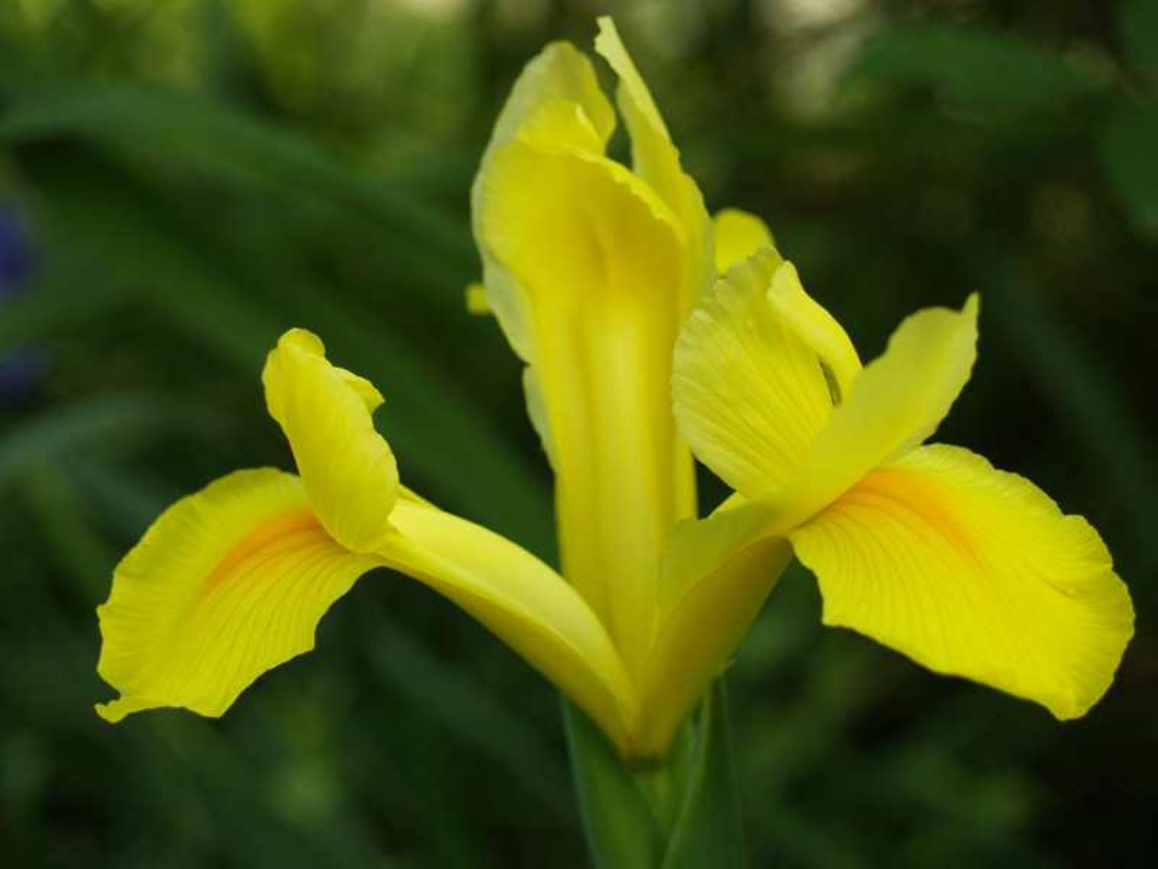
### For this photo, is the upright standard petal at pixel [599, 362] or the drooping fall petal at pixel [973, 578] closer to the camera?
the drooping fall petal

### dist the upright standard petal at pixel [599, 362] to the drooping fall petal at pixel [973, 578]?
46 millimetres

